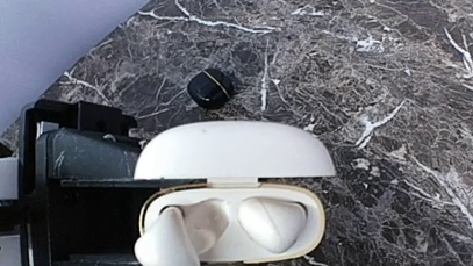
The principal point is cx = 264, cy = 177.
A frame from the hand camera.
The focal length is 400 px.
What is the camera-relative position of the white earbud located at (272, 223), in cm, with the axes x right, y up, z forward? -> 0.3, -1.2, 10.7
